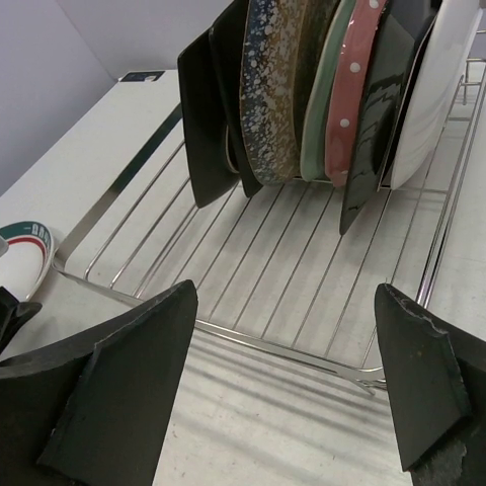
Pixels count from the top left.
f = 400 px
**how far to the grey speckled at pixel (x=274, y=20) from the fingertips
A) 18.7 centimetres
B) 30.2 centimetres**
A)

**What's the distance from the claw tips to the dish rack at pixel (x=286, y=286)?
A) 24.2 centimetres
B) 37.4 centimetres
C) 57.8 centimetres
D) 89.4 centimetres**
A)

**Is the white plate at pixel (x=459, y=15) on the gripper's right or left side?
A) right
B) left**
A)

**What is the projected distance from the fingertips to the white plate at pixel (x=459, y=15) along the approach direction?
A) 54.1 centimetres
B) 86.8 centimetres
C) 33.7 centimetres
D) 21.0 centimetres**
D)

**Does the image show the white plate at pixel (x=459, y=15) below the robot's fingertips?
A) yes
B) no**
B)

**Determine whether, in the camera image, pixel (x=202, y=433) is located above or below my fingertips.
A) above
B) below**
B)

